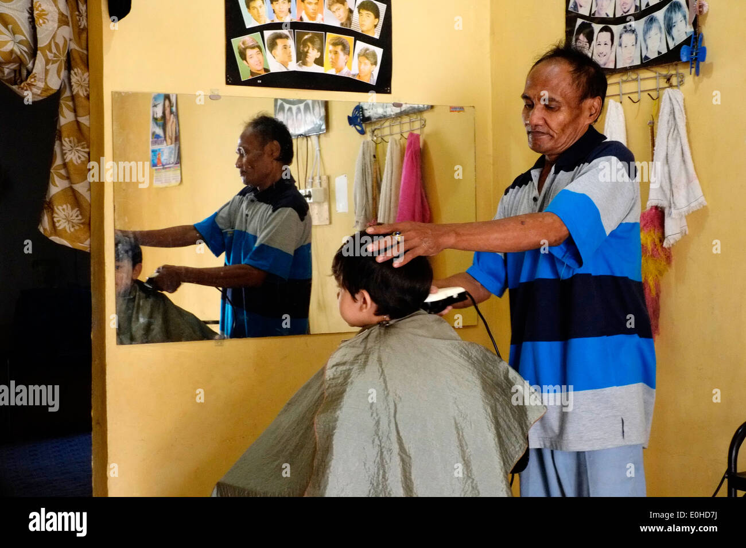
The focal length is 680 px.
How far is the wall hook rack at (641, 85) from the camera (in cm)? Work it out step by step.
Edges: (607, 90), (685, 79)
Actual size ~ 24.4 cm
Apparent size = sqrt((685 - 607)**2 + (90 - 79)**2) = 79 px
Distance from the camera = focal length * actual size / apparent size = 680 * 24.4 / 79 = 210.0 cm
